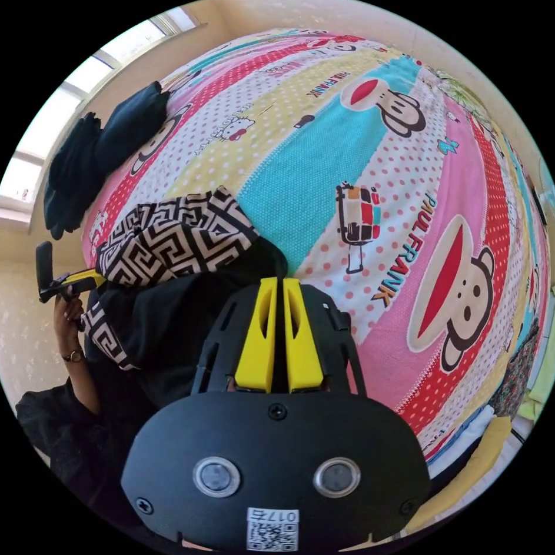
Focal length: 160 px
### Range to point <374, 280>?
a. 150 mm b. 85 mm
a

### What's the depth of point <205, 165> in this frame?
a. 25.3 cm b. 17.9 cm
b

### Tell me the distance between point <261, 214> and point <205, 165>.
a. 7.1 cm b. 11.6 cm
b

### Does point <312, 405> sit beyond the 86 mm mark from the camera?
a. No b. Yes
a

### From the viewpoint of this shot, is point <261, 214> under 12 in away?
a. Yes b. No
a

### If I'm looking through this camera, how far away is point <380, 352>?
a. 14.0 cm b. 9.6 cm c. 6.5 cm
a

